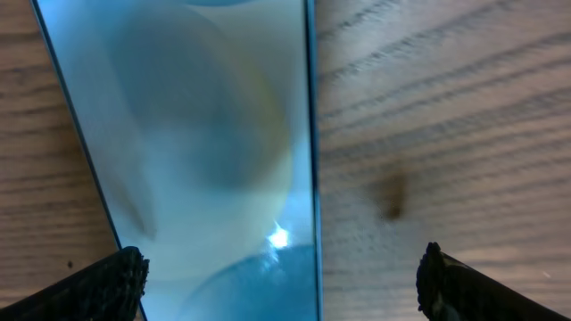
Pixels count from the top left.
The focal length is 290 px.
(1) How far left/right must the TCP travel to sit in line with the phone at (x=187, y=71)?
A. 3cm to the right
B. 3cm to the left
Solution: B.
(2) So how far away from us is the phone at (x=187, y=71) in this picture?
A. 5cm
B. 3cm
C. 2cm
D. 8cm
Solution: D.
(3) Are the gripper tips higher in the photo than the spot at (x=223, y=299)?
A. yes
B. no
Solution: A.
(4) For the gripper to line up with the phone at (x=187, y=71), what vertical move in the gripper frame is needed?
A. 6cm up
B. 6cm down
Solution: A.
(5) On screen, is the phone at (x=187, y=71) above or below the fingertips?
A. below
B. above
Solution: B.
